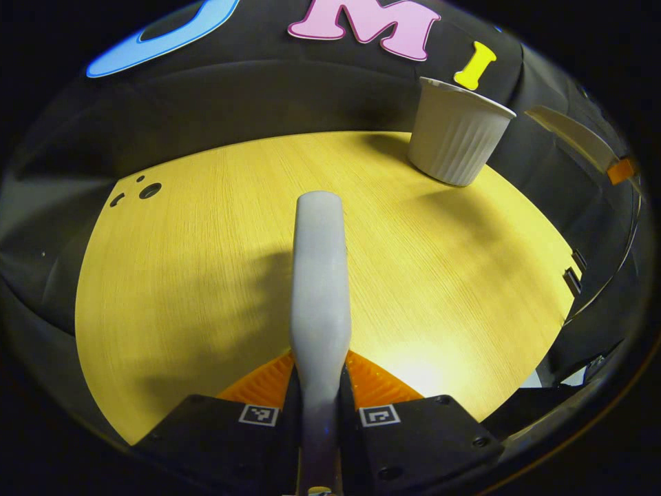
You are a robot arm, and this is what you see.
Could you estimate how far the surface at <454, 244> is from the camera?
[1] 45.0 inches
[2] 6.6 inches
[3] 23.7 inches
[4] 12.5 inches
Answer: [4]
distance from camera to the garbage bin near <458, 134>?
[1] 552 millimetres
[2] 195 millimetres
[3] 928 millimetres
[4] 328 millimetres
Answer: [4]
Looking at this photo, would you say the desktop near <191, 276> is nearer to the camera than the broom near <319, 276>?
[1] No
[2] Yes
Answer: [1]
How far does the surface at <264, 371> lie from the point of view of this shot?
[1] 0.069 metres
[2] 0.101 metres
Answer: [2]
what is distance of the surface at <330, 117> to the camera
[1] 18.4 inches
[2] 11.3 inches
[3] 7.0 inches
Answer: [1]
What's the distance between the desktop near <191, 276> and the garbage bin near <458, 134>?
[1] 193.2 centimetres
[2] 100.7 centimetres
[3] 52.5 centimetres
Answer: [3]
